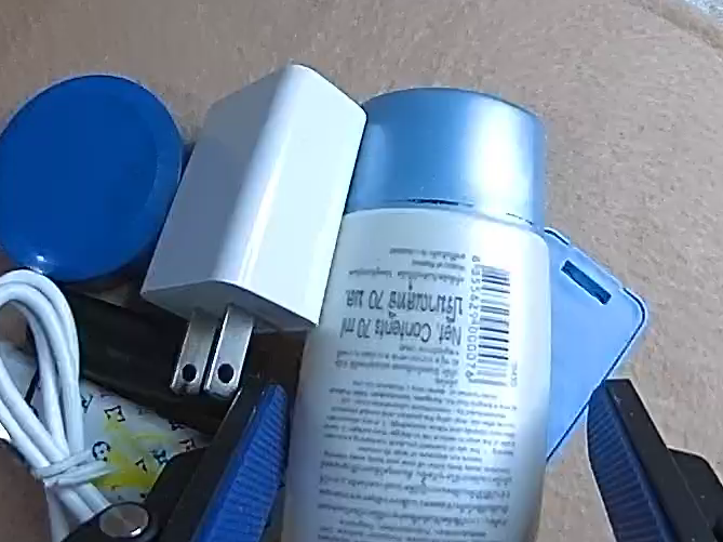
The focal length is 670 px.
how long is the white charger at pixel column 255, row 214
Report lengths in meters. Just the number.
0.066
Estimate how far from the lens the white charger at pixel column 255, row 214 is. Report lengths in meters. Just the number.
0.112
